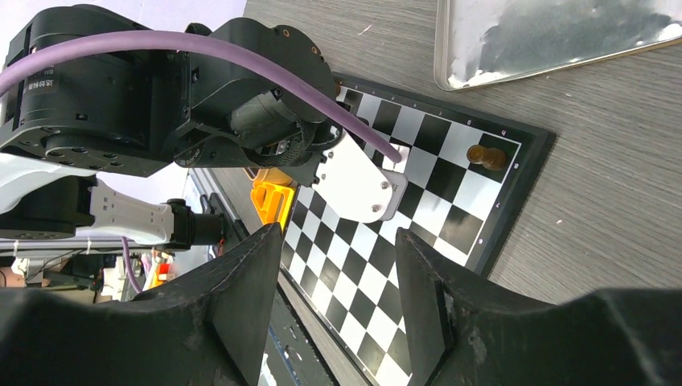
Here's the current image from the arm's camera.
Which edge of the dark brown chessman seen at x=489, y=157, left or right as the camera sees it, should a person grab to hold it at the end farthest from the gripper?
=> right
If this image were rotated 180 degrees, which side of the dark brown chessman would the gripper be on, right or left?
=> right
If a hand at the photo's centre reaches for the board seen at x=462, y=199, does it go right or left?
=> right
